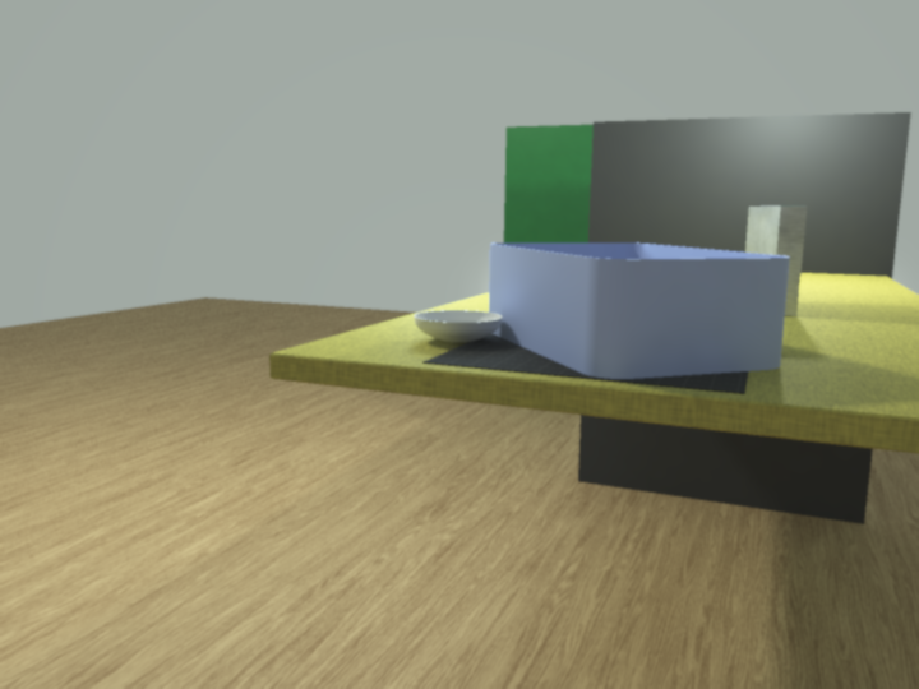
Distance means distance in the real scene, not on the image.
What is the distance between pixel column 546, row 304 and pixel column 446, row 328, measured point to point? 12.1cm
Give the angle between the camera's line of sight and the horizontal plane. 10°
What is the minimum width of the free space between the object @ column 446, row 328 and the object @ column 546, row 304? 0.5cm
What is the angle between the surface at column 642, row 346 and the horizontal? 90°
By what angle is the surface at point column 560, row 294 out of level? 90°
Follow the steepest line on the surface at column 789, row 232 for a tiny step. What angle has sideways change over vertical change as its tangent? 0°
